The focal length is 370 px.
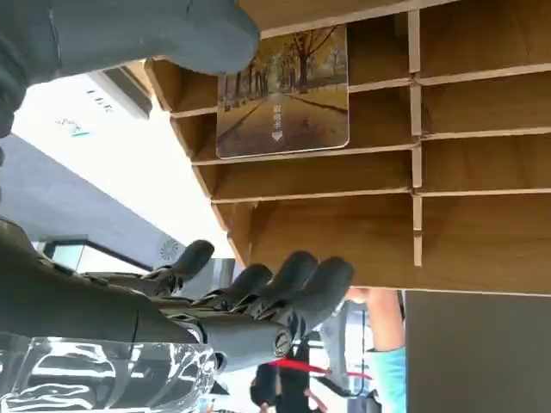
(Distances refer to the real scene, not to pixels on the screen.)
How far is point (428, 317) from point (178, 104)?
0.792 feet

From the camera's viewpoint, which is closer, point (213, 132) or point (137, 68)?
point (213, 132)

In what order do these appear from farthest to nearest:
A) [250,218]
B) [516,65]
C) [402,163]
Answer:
[250,218]
[402,163]
[516,65]

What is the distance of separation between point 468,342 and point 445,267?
11.1 centimetres

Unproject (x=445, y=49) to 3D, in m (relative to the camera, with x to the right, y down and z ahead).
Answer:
(0.061, -0.057, 0.138)

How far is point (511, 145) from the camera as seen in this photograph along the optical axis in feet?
0.542

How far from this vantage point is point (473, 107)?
0.150 metres

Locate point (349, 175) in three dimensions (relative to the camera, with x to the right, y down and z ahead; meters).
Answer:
(0.035, -0.015, 0.181)

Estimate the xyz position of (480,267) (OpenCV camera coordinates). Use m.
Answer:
(0.104, 0.031, 0.193)

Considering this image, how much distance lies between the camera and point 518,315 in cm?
27.6

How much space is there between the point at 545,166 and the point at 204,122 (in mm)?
152

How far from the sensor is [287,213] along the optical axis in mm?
241

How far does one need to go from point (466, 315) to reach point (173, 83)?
26.2 centimetres

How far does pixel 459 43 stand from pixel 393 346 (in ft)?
2.610

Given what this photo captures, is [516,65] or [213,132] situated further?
[213,132]

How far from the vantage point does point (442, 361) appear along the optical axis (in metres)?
0.266

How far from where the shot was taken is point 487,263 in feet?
0.633

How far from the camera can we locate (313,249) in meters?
0.223

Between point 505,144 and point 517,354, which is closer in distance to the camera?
point 505,144

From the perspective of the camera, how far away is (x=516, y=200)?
8.06 inches

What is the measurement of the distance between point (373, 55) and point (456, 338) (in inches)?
8.69

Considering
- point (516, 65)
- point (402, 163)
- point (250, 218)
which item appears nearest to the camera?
point (516, 65)

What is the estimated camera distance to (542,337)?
0.263m
